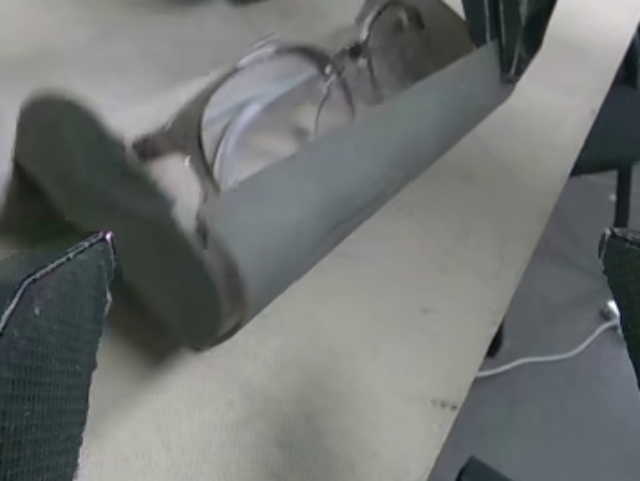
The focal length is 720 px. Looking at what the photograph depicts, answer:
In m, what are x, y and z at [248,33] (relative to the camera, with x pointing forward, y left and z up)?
(0.294, 0.030, 0.087)

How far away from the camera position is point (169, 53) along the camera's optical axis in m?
0.261

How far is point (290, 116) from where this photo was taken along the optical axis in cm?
21.8

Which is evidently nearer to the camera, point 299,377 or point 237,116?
point 299,377

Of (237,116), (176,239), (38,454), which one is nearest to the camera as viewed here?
(38,454)

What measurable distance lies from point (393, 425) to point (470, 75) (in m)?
0.105

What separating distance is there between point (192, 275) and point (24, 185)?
62 millimetres

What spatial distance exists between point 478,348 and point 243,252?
75 millimetres

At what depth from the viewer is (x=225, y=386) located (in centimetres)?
15.1

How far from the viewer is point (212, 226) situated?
13.7 centimetres

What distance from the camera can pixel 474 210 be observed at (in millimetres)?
233

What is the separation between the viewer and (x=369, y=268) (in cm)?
19.6

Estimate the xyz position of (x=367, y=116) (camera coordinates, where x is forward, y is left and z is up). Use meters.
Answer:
(0.175, -0.012, 0.031)

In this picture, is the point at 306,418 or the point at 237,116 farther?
the point at 237,116

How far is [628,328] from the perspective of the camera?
3.84 inches

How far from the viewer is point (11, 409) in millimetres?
69

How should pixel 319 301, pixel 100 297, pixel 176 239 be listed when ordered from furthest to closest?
1. pixel 319 301
2. pixel 176 239
3. pixel 100 297

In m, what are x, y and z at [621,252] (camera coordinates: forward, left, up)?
(0.096, -0.040, -0.001)

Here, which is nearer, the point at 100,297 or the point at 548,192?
the point at 100,297

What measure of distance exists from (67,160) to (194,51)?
13.7 cm

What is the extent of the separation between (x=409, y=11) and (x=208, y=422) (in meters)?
0.172

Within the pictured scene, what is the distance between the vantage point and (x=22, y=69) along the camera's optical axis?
0.224 m
